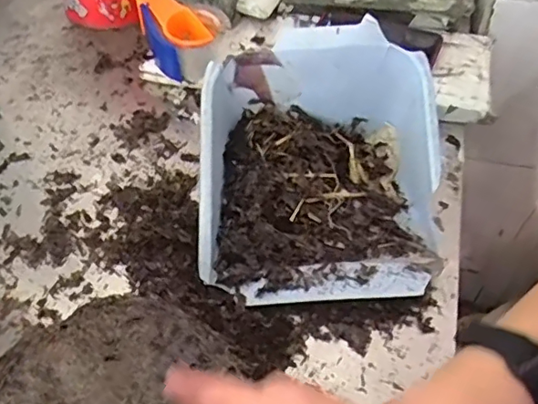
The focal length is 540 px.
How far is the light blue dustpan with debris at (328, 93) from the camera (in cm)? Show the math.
Edges: (319, 27), (319, 302)
Real span ≈ 28.4 cm
Span in the image = 302 - 27 = 275 px
Depth = focal length × real span / span in the image = 540 × 28.4 / 275 = 55.8 cm
